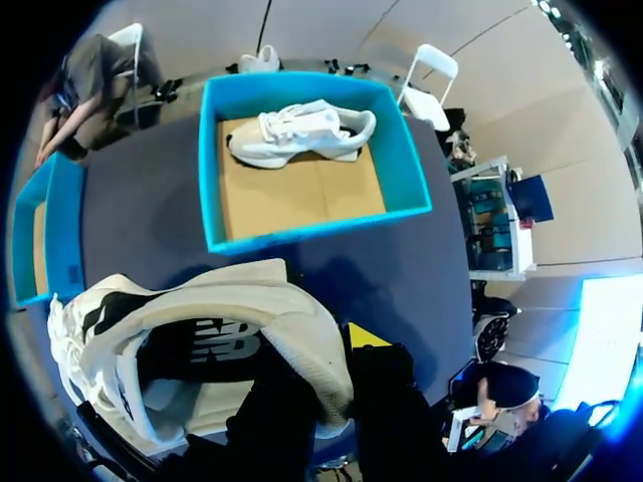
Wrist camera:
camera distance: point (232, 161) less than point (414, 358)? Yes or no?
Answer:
yes
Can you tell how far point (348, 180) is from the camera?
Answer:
~456 mm
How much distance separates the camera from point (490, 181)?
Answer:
~1192 mm
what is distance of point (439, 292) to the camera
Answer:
~546 mm
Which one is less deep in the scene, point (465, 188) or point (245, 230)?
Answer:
point (245, 230)
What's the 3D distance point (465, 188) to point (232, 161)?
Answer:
~1534 mm
